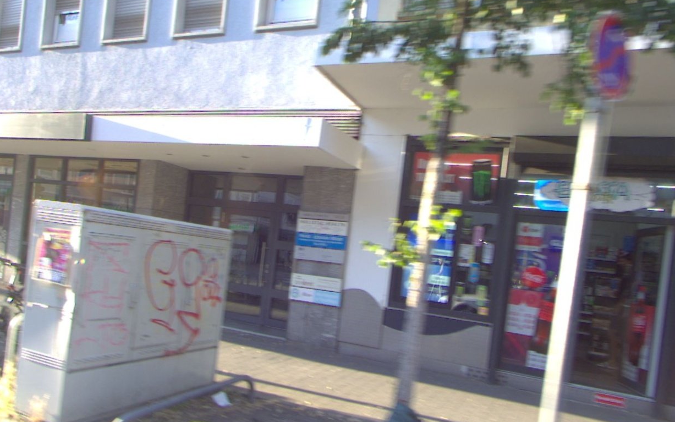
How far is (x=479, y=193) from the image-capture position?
7644 mm

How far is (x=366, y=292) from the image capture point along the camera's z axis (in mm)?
8155

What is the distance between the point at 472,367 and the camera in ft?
24.5

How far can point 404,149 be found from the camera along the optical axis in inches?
324

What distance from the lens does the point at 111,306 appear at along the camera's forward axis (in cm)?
419

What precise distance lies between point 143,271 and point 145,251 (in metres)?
0.16

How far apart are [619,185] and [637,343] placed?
205 cm

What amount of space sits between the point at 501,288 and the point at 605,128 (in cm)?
499

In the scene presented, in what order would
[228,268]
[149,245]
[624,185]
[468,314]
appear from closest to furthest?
1. [149,245]
2. [228,268]
3. [624,185]
4. [468,314]

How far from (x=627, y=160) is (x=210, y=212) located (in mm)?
7837

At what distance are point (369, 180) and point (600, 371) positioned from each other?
4719 millimetres

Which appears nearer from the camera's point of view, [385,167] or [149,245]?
[149,245]

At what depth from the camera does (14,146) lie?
1004 centimetres

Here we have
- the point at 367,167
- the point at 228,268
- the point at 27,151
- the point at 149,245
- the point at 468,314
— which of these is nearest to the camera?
the point at 149,245

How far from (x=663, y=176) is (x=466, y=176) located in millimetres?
2289

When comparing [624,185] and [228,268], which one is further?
[624,185]

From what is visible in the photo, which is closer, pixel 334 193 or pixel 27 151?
pixel 334 193

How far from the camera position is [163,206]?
10.3 meters

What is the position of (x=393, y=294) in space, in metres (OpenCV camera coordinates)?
(0.81, 1.18, 8.00)

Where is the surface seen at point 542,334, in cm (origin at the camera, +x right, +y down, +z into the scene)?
(268, 157, 718)

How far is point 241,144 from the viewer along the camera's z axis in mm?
7482

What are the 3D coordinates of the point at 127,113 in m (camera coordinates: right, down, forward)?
(-4.02, -1.79, 10.39)

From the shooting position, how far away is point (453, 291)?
774 cm
